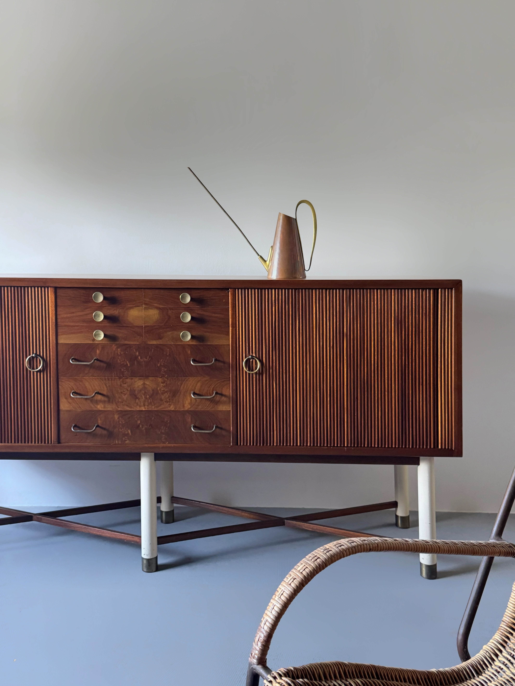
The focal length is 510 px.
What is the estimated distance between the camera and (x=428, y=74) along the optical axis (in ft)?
6.98

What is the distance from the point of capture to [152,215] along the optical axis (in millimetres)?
2246

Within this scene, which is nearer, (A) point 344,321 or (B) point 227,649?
(B) point 227,649

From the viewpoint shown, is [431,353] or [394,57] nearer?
[431,353]

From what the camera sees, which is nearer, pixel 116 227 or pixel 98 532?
pixel 98 532

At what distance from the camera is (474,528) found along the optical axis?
2014mm

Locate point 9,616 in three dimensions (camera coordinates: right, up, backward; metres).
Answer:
(-0.70, -0.78, -1.46)

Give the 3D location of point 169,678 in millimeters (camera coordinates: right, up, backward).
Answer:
(-208, -792, -1211)

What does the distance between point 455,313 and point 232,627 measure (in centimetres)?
112

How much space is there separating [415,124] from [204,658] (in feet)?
6.79

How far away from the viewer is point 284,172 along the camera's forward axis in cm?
221

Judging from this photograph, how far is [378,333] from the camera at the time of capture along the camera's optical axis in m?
1.63

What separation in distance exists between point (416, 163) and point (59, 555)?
2.08 metres

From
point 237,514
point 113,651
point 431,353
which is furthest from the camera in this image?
point 237,514

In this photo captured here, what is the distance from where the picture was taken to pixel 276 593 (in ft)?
2.56

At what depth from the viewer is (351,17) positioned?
83.7 inches

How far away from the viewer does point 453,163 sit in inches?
84.4

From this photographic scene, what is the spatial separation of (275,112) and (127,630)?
6.50 feet

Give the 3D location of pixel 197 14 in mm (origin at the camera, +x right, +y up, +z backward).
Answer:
(-253, 1386, -2160)

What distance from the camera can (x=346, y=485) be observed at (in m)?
2.28

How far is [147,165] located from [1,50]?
30.7 inches

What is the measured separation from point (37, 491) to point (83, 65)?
6.17 feet

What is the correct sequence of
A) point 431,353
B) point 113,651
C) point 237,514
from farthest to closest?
point 237,514 > point 431,353 > point 113,651
